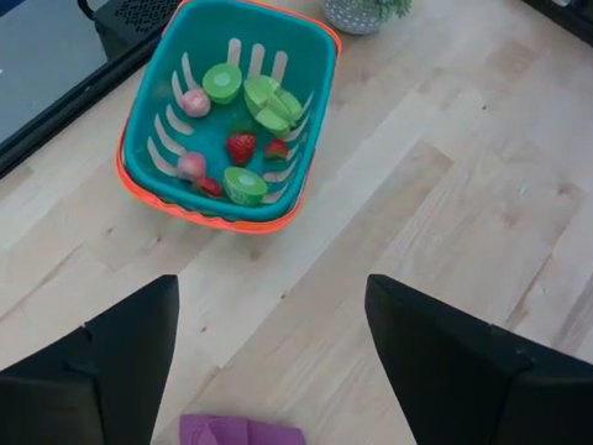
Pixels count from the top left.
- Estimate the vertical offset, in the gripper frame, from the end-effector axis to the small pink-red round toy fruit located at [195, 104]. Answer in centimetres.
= up: 3.2
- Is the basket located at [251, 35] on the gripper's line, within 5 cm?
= no
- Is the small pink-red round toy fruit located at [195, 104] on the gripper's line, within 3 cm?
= no
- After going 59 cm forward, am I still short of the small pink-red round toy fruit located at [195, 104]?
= no
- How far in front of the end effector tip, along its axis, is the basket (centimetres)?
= 37.0
